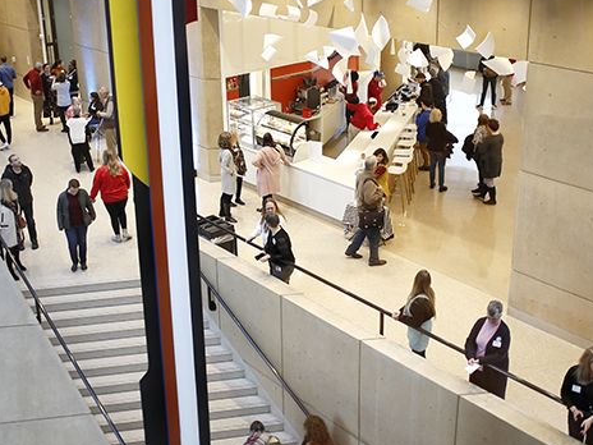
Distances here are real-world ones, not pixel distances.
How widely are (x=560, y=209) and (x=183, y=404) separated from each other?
7609 mm

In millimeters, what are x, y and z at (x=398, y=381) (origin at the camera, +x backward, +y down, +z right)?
(-7750, 1584, 1011)

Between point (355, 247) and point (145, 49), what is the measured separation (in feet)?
31.2

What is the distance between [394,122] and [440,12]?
247 inches

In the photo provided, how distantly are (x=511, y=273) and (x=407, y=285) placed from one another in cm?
146

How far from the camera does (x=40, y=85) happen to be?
54.8 feet

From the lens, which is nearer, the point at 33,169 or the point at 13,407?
the point at 13,407

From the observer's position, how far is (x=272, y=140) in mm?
12869

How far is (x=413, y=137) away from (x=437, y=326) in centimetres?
611

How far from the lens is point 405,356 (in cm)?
776

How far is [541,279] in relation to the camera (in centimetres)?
910

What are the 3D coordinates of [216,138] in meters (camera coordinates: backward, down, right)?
(-14.37, -1.55, -1.48)

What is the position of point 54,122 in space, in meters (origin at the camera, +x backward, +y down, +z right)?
(-18.33, -2.38, -5.74)

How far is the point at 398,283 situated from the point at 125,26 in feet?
29.8

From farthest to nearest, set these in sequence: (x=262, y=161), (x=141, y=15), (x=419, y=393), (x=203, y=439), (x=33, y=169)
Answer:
1. (x=33, y=169)
2. (x=262, y=161)
3. (x=419, y=393)
4. (x=203, y=439)
5. (x=141, y=15)

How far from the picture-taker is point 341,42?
9.72 m

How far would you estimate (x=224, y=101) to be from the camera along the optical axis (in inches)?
566

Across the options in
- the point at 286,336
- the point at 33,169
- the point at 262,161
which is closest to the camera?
the point at 286,336

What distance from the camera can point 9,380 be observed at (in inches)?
357

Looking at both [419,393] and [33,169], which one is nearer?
[419,393]

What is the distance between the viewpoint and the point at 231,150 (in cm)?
1248

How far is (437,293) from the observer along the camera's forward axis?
33.2ft

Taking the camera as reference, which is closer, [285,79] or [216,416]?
[216,416]
